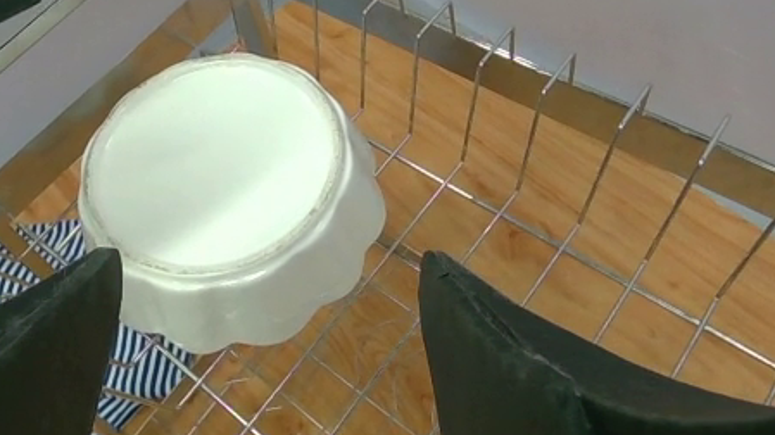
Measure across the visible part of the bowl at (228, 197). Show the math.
True size ~ 13.4 cm
Edge pixels: (170, 67), (292, 337)
Size in the image = sqrt((292 - 170)**2 + (337 - 67)**2) = 296 px
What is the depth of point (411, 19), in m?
0.327
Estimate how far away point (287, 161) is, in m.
0.273
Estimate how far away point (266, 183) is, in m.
0.269
